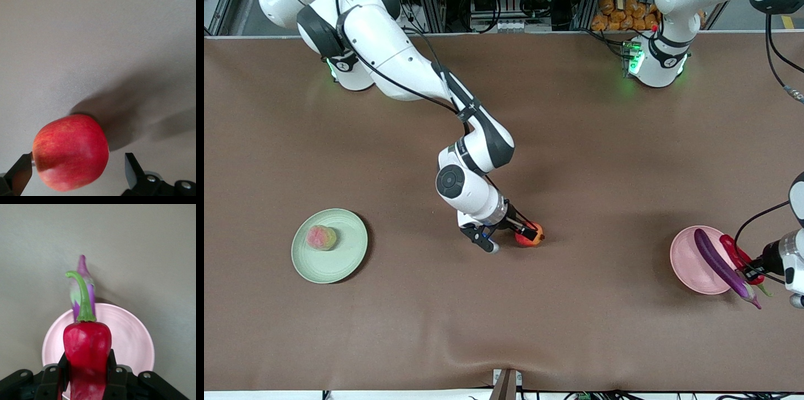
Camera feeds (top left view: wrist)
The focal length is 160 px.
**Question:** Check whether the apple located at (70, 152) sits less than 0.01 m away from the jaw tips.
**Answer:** no

